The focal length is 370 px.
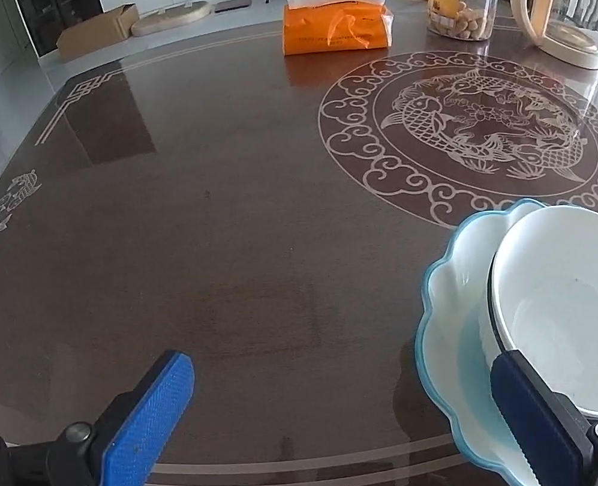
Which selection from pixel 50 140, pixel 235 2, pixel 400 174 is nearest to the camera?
pixel 400 174

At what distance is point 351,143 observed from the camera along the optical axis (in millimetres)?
322

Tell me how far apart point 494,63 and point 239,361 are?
0.475 metres

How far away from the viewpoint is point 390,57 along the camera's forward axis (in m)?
0.423

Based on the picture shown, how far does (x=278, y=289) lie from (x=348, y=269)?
0.048m

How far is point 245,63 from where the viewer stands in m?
0.454

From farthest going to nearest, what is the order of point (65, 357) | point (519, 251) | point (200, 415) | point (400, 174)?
point (400, 174) > point (65, 357) > point (200, 415) > point (519, 251)

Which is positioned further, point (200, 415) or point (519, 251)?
point (200, 415)

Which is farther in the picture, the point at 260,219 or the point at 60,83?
the point at 60,83

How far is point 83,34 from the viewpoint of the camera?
2046 mm

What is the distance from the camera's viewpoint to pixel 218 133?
35.8cm

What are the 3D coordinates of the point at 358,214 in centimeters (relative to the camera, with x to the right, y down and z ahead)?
(4.4, -2.1, 27.0)

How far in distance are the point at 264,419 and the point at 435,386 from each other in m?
0.100

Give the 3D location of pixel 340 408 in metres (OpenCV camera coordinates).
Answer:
(0.022, 0.092, 0.189)

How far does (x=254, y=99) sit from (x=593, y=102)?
1.433 ft

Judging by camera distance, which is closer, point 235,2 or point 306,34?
point 306,34

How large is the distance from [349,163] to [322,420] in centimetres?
20.6

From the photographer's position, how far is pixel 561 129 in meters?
0.313

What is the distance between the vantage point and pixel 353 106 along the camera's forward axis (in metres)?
0.359

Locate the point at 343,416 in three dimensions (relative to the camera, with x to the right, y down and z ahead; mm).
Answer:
(23, 95, 187)

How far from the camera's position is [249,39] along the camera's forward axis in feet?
1.670

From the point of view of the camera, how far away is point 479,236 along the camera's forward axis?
7.38 inches

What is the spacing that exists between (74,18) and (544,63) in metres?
3.268
